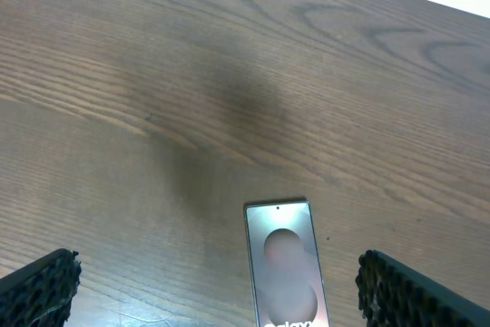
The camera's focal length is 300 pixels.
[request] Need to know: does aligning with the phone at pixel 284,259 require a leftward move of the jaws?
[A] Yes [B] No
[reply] [B]
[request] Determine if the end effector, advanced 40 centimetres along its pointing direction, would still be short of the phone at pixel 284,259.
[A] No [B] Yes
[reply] [A]
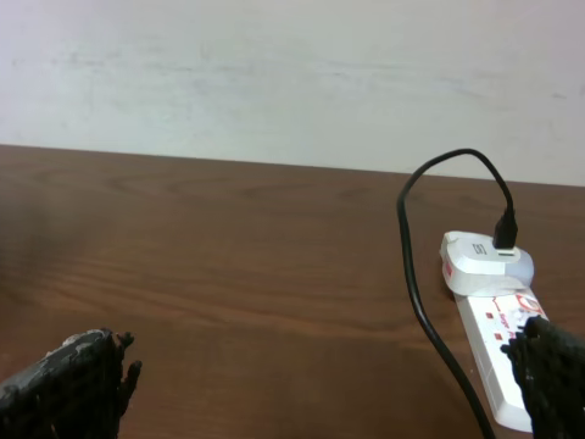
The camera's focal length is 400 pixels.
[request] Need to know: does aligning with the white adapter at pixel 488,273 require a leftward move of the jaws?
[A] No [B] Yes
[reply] [A]
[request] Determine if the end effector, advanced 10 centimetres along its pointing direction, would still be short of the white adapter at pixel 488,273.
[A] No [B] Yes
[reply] [B]
